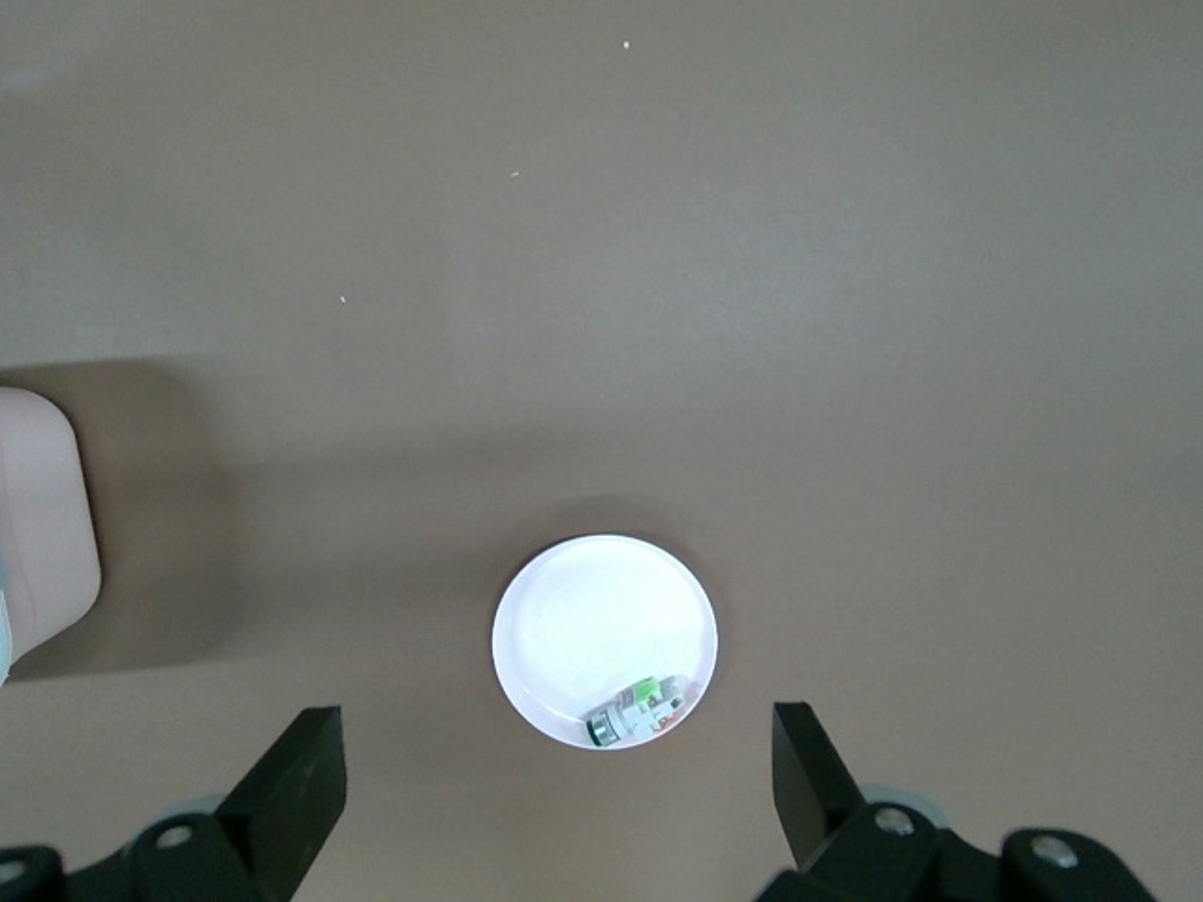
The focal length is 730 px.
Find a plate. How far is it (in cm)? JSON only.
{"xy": [585, 630], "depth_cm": 60.5}
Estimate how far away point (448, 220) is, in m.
0.57
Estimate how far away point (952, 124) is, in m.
0.56
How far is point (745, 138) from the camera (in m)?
0.56
